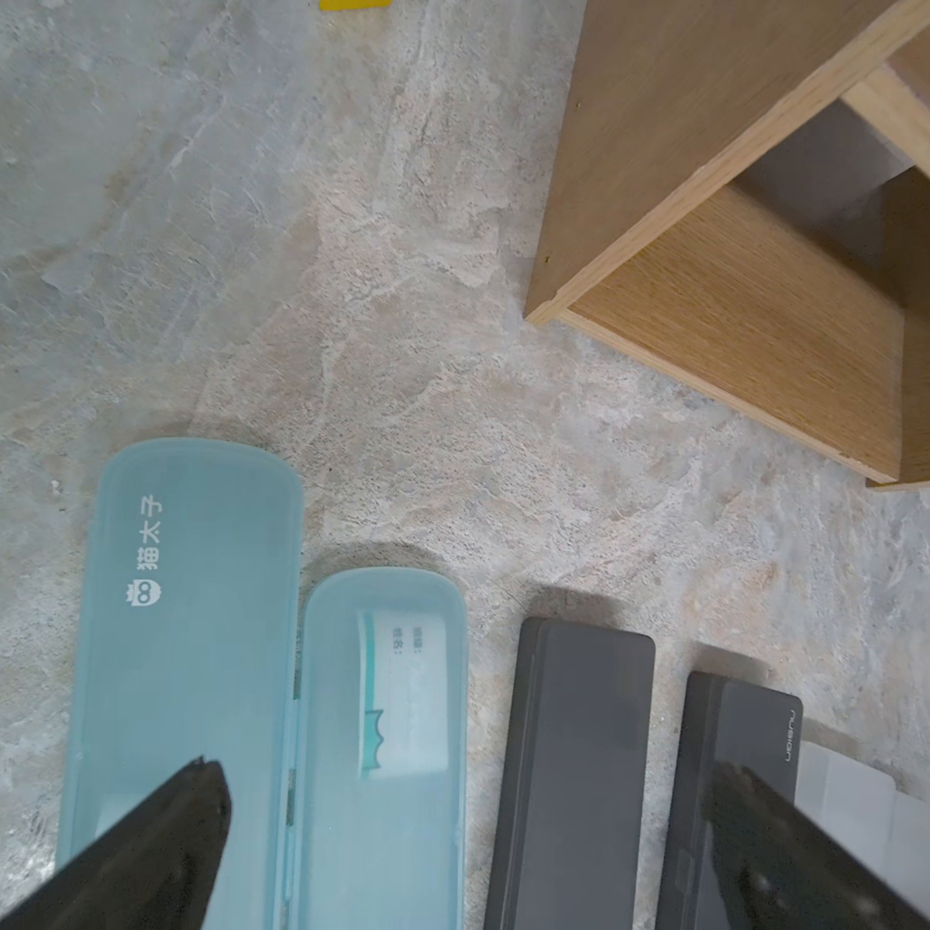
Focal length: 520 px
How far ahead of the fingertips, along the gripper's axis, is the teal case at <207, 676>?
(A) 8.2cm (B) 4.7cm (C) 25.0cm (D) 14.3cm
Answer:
(A)
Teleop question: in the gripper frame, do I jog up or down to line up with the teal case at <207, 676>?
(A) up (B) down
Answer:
(B)
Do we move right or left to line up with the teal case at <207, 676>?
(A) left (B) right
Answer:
(A)
